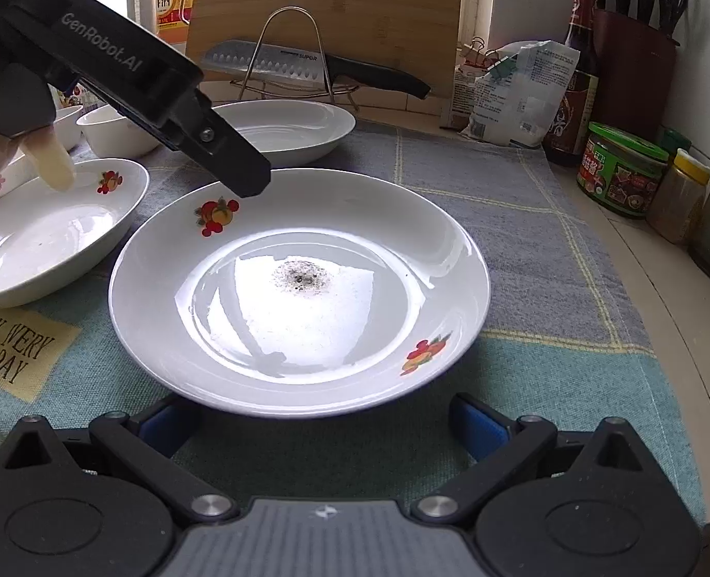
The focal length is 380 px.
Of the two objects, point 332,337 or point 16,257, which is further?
point 16,257

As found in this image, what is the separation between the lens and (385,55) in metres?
0.405

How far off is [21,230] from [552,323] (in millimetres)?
392

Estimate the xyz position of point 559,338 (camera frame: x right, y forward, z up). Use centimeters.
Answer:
(11.4, 19.1, -2.7)

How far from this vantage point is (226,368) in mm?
153

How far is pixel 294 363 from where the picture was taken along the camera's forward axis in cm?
16.0

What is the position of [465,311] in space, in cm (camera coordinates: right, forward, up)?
(4.8, 16.2, -1.0)

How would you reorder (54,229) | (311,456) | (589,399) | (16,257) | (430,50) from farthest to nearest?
(430,50) > (54,229) > (16,257) > (589,399) > (311,456)

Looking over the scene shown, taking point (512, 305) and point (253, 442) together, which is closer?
point (253, 442)

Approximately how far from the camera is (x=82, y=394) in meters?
0.139

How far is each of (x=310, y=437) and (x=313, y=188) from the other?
160 millimetres

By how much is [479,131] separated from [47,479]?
50.1 cm

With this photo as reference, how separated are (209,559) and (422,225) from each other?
20.2 centimetres

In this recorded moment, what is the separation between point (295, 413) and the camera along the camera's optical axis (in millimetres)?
108

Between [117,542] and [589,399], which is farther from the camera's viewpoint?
[589,399]

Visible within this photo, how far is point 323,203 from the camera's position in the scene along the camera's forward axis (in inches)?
9.48

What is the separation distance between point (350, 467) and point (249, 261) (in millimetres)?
125

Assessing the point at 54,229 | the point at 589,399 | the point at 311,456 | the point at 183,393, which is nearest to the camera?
the point at 183,393

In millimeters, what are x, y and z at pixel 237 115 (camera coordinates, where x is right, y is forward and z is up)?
(-130, 391, 198)

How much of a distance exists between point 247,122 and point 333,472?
1.258ft

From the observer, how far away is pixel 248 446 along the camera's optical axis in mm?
135

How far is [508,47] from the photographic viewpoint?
1.361 feet

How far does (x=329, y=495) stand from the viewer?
4.88 inches
